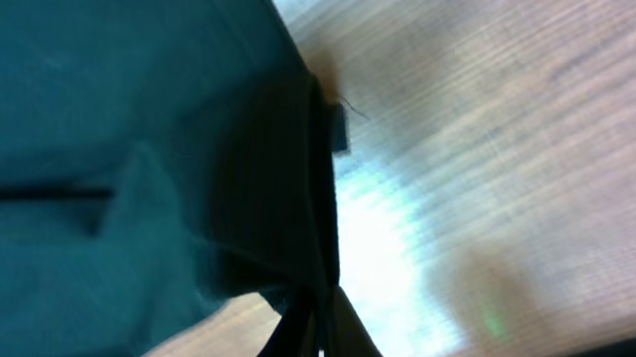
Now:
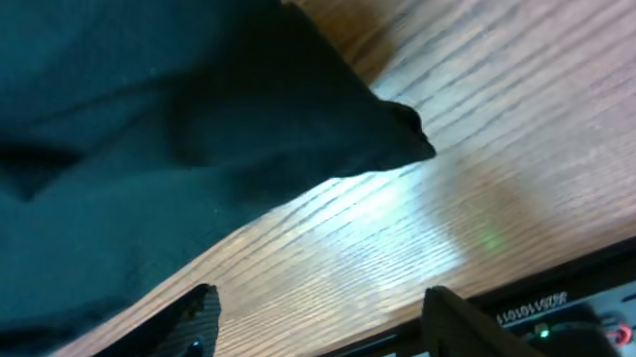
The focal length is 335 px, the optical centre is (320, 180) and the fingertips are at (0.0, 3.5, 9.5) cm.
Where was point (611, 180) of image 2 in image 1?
[610, 283]
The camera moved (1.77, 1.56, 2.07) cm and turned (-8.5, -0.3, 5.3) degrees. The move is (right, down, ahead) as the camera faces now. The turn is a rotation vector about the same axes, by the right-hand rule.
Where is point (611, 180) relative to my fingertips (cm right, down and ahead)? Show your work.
Match in image 1: (610, 283)
Lens distortion: small
Without the rotation = (610, 283) rotated by (8.5, 0.3, -5.3) degrees = (611, 205)
Shift in y = 205 - 180 = 25 px
Pixels from centre = 205 - 180 = 25 px
Depth = (focal length * move down - pixels from centre * move ahead) / shift = (335 * 1.56 - 25 * 2.07) / 25 = (522.6 - 51.75) / 25 = 470.85 / 25 = 18.8 cm
Right of the camera ≈ 16.6 cm
Down from the camera ≈ 0.0 cm
Offset = (right, down, depth) - fingertips = (16.6, 0.0, 18.8) - (0.0, 3.5, 9.5) = (16.6, -3.5, 9.3) cm
If I closed now, would that point be between the fingertips? no
